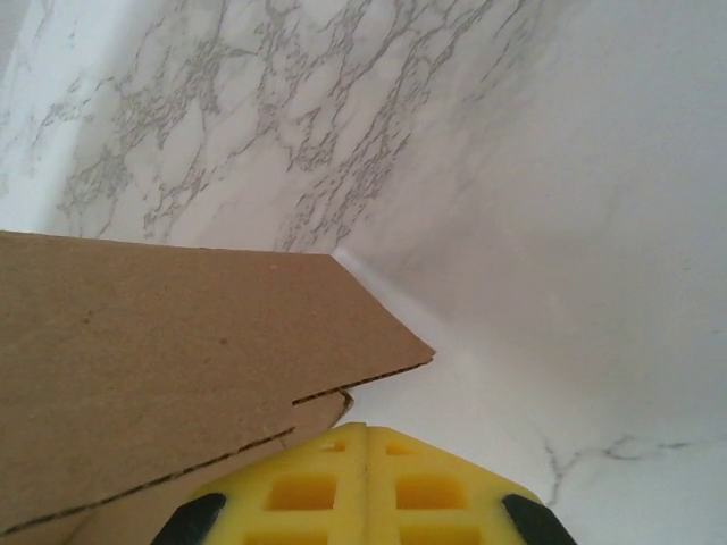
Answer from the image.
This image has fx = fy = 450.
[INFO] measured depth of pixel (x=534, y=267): 10.7 cm.
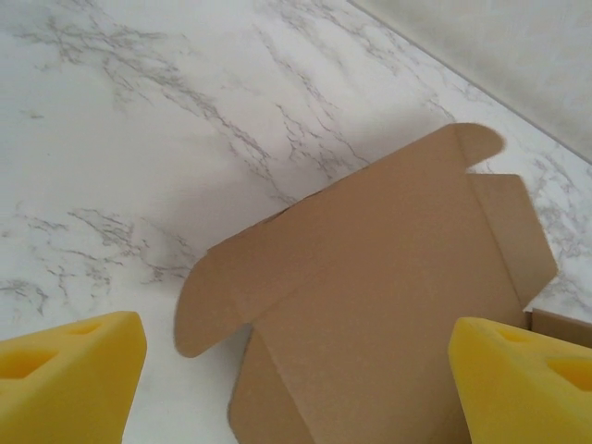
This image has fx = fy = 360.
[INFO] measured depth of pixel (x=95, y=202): 22.9 cm.
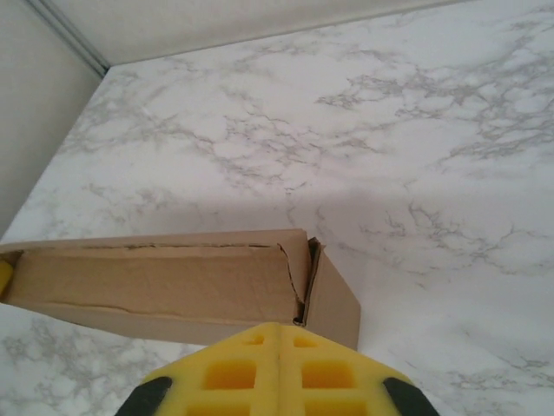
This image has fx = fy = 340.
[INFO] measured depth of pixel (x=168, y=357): 37.9 cm.
